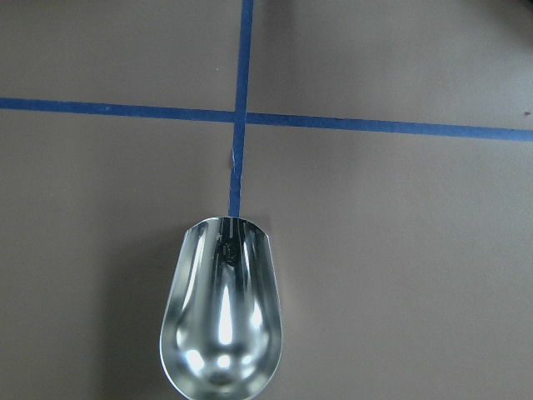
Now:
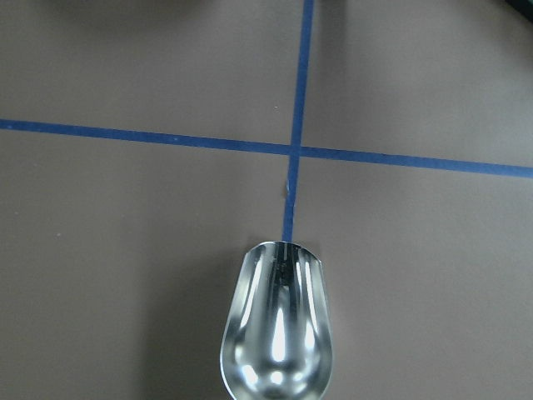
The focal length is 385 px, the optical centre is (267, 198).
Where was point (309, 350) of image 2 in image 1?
[257, 330]
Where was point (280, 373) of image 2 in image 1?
[227, 357]
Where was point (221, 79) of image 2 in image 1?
[156, 40]
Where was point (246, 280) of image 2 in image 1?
[188, 259]
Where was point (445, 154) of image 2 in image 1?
[401, 117]
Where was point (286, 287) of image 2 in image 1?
[231, 266]
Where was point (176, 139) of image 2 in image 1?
[108, 108]
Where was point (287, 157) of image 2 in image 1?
[232, 124]
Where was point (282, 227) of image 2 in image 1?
[229, 201]
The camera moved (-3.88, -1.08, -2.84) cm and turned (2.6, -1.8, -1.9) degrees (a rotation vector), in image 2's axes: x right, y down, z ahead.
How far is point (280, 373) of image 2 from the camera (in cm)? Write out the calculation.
Same point in image 1: (227, 357)
Lens distortion: small
Corrected for the turn = (227, 357) rotated by (-2.6, 1.8, 1.9) degrees = (233, 376)
Parallax in x = 233 − 280 = -47 px
Pixels from centre = 233 − 267 = -34 px
Depth = (focal length × move right − pixels from centre × move ahead) ÷ parallax = (385 × (-3.88) − (-34) × (-2.84)) ÷ (-47) = (-1493.8 − 96.56) ÷ (-47) = -1590.36 ÷ (-47) = 33.8 cm
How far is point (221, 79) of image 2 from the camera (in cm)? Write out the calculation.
Same point in image 1: (156, 40)
Lens distortion: small
Corrected for the turn = (156, 40) rotated by (-2.6, 1.8, 1.9) degrees = (176, 58)
Parallax in x = 176 − 221 = -45 px
Pixels from centre = 176 − 267 = -91 px
Depth = (focal length × move right − pixels from centre × move ahead) ÷ parallax = (385 × (-3.88) − (-91) × (-2.84)) ÷ (-45) = (-1493.8 − 258.44) ÷ (-45) = -1752.24 ÷ (-45) = 38.9 cm
